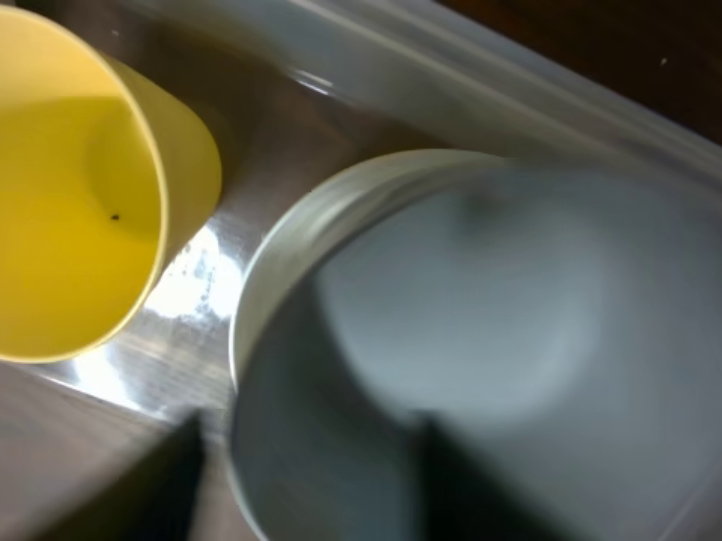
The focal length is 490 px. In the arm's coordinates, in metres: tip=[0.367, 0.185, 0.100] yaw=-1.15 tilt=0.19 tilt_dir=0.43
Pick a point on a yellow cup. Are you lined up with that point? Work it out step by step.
Yellow cup: at (32, 166)
Going straight down, the gripper lands at: (308, 287)
Gap right in the picture ≈ -0.091 m
Gap up in the picture ≈ 0.051 m
Picture right, in the arm's axes = (cos(yaw), sin(yaw)) = (cos(-1.15), sin(-1.15)) = (0.408, -0.913)
Picture up, in the arm's axes = (-sin(yaw), cos(yaw)) = (0.913, 0.408)
Move = gap right × picture right + gap up × picture up = -0.091 × (0.408, -0.913) + 0.051 × (0.913, 0.408) = (0.009, 0.104) m
New position = tip + move = (0.367, 0.185) + (0.009, 0.104) = (0.376, 0.289) m
Length of the move = √(0.009² + 0.104²) = 0.104 m
Lined up (within 0.02 m)? 0.104 ≥ 0.02, so no
